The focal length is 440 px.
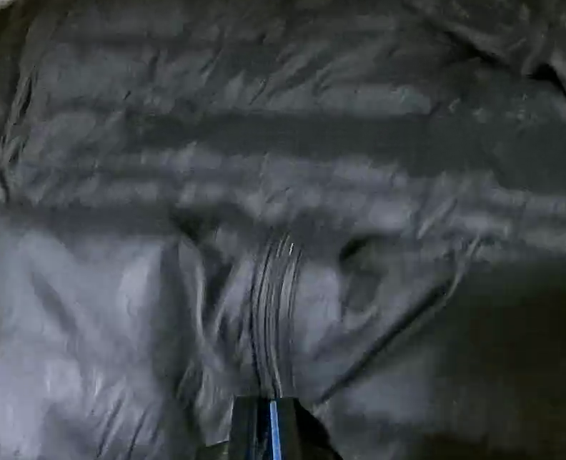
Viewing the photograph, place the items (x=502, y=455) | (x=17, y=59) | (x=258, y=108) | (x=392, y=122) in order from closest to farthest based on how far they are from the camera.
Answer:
(x=502, y=455) < (x=392, y=122) < (x=258, y=108) < (x=17, y=59)

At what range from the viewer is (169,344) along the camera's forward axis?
0.122m

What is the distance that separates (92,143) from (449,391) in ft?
0.645

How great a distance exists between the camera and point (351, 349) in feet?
0.355

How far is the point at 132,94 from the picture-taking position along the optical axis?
0.718ft

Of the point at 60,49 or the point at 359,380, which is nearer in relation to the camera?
the point at 359,380

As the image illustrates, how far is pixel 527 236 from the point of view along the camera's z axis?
0.111 meters

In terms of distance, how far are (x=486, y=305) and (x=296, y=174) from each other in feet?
0.239

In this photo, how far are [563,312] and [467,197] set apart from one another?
4.2cm

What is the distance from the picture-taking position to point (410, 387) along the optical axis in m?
0.101

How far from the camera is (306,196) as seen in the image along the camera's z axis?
0.463ft

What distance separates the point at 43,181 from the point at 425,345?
20.3 centimetres

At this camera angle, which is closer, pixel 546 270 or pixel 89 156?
pixel 546 270

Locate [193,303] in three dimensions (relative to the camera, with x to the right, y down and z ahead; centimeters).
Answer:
(-2.6, 2.1, 12.5)

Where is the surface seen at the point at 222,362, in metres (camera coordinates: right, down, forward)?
(-0.017, 0.037, 0.119)

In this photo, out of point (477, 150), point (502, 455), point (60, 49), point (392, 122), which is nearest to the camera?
point (502, 455)

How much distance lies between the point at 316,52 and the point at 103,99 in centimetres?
11.8

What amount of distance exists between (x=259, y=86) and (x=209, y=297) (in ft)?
0.353

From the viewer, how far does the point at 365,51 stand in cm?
17.5

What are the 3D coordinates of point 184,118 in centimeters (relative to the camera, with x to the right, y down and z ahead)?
(-4.5, -5.3, 19.8)

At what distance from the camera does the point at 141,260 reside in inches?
5.04

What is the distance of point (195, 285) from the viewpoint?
12.6 cm

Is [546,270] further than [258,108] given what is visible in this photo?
No
